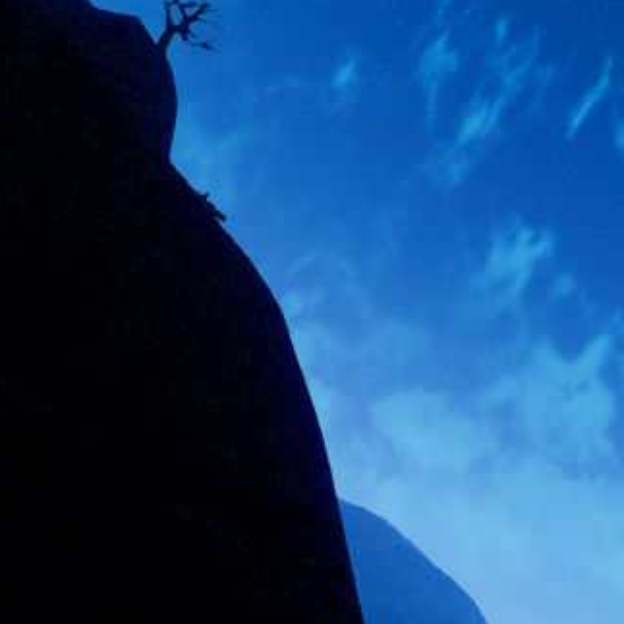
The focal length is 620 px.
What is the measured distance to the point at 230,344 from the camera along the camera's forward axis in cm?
1423

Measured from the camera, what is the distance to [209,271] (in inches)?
597

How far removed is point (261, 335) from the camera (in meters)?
15.1

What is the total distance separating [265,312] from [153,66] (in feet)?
43.1

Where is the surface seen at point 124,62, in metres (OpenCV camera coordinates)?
(-5.95, -8.13, 22.74)

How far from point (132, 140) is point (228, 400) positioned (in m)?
6.22

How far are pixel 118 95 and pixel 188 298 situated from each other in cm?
479

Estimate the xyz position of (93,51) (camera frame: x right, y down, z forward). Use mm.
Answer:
(-6597, -8068, 21791)

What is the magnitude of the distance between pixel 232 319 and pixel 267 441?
9.61 ft

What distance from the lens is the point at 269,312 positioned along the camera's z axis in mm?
15682

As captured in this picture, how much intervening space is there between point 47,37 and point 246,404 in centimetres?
794

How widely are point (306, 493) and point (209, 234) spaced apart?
22.3 ft

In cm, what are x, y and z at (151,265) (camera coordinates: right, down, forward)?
(-330, -93, 1420)

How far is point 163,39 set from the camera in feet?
93.2

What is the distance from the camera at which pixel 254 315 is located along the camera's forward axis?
15.2 metres

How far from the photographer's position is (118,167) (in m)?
14.4

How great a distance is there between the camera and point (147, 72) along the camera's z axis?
23.9 m

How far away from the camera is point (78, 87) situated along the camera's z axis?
13.4 metres
